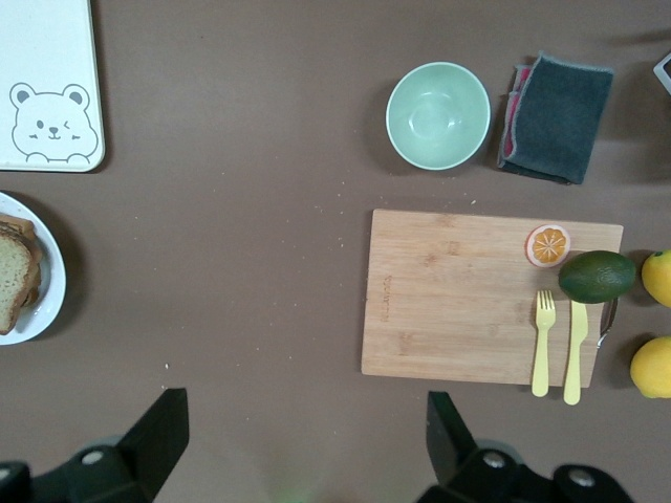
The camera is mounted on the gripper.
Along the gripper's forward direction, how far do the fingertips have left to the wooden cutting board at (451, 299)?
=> 38.7 centimeters
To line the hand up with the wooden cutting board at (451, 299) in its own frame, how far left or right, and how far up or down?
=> 16.9 centimeters to the right and 4.8 centimeters down
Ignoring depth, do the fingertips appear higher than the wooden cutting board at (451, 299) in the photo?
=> no
